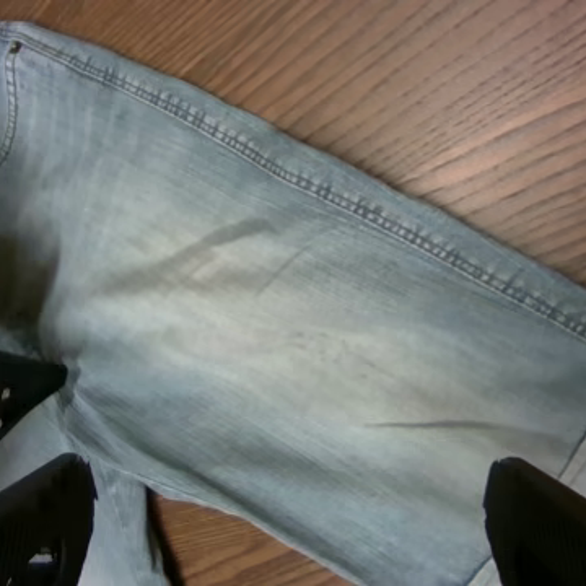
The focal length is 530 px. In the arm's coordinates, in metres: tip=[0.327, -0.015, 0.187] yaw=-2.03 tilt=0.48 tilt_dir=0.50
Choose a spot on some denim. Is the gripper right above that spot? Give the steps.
Denim: pixel (319, 350)
Going straight down, the gripper lands at: (439, 301)
Error right in the picture ≈ -0.066 m
Error up in the picture ≈ -0.034 m
Picture right, in the arm's axes = (cos(yaw), sin(yaw)) = (cos(-2.03), sin(-2.03)) = (-0.443, -0.896)
Picture up, in the arm's axes = (-sin(yaw), cos(yaw)) = (0.896, -0.443)
Move = error right × picture right + error up × picture up = -0.066 × (-0.443, -0.896) + (-0.034) × (0.896, -0.443) = (-0.001, 0.074) m
New position = tip + move = (0.327, -0.015) + (-0.001, 0.074) = (0.326, 0.059) m
Distance to move = √((-0.001)² + 0.074²) = 0.074 m
Lined up (within 0.02 m)? 0.074 ≥ 0.02, so no
